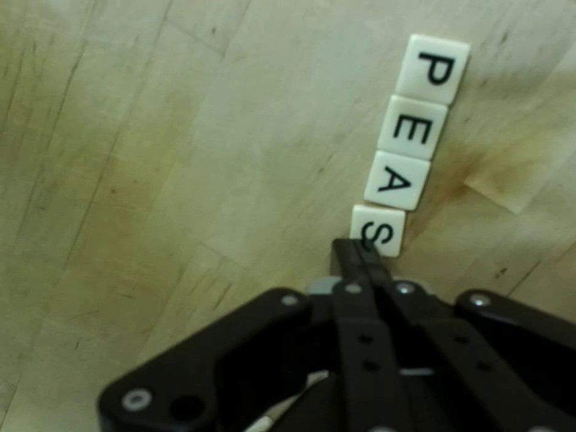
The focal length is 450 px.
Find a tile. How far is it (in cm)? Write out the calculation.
Location: (415, 118)
Edge pixels: (383, 120), (439, 134)
Apparent size = √((439 − 383)² + (134 − 120)²) = 58 px
Actual size ≈ 1.9 cm
Depth = focal length × actual size / apparent size = 450 × 1.9 / 58 = 14.7 cm
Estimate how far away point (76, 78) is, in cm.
16.5
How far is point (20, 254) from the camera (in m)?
0.201
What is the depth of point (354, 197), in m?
0.167
